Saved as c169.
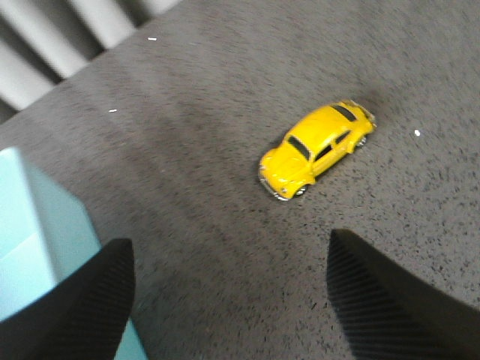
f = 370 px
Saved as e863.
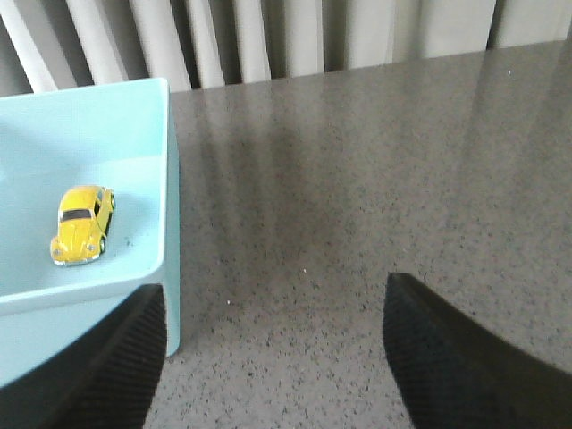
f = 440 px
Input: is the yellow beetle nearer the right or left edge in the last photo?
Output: Left.
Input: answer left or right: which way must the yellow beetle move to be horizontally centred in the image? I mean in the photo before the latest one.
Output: Left.
